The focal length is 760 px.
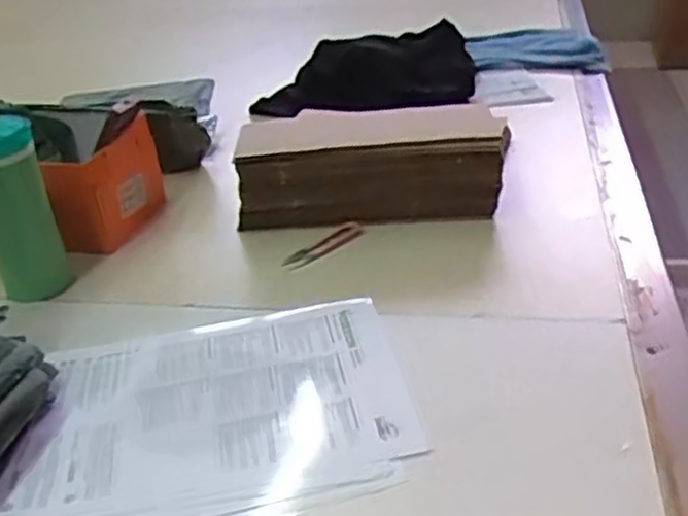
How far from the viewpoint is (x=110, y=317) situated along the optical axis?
0.763 m

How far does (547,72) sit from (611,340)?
83.9cm

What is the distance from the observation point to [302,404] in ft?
2.058

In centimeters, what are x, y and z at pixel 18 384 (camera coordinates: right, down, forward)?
(-25.8, 10.0, 59.5)

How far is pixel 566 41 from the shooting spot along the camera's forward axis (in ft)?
5.016

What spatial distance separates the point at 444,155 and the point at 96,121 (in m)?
0.424

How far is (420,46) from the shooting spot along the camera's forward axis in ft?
4.433

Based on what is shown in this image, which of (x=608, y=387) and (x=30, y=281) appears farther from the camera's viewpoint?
(x=30, y=281)

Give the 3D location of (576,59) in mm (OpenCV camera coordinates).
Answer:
(436, -374, 1441)

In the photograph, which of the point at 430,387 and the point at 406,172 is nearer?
the point at 430,387

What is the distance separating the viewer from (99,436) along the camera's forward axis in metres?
0.611

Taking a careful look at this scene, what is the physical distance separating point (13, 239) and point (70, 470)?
30.6 centimetres

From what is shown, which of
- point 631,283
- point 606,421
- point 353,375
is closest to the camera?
point 606,421

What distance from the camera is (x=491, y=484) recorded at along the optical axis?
55.3cm

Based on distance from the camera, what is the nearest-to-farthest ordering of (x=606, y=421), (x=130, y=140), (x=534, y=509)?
(x=534, y=509) < (x=606, y=421) < (x=130, y=140)

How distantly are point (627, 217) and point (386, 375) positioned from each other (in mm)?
386

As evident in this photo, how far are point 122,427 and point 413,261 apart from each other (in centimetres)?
36.9

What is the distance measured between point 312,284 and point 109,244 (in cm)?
26.2

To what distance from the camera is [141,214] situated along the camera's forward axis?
924 millimetres

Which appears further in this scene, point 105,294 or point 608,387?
point 105,294

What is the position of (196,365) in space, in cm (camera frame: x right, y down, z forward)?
(-13.3, 9.7, 68.4)

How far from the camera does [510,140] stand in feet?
3.517

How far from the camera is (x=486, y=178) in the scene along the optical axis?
0.877 m
